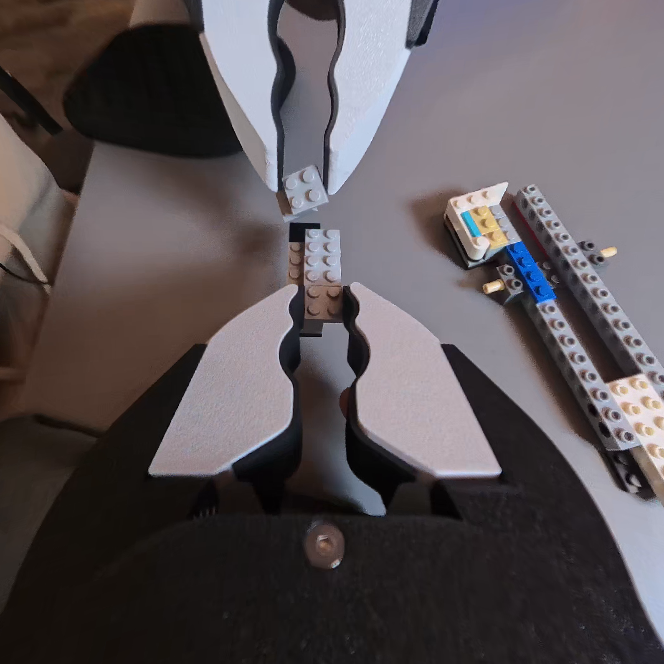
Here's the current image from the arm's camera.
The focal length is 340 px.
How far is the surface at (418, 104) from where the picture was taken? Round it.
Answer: 9 inches.
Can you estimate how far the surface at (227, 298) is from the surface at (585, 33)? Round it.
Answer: 12 inches.
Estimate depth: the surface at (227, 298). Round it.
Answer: 8 inches.
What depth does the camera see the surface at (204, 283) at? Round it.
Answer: 8 inches.
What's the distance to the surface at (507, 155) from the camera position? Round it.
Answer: 8 inches.
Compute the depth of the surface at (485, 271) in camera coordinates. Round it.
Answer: 7 inches.
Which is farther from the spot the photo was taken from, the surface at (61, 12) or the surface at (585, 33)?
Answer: The surface at (61, 12).
